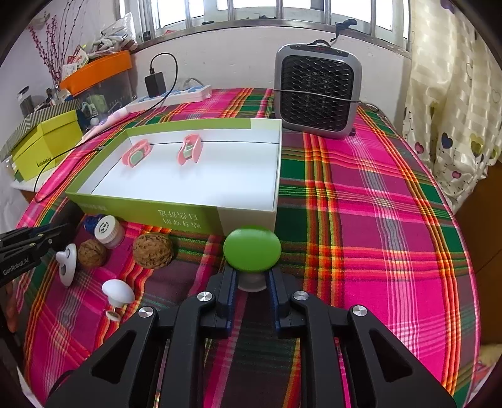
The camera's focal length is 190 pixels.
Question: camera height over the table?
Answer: 5.0 inches

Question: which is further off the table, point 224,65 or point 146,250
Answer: Point 224,65

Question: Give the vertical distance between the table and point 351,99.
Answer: 2.7 inches

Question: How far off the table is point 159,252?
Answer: 0.8 inches

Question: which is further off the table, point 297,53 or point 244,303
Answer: Point 297,53

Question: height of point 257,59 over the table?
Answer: 3.1 inches

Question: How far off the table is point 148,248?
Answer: 1.0 inches

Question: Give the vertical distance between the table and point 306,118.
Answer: 1.1 inches

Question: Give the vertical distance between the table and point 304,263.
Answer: 0.0 inches

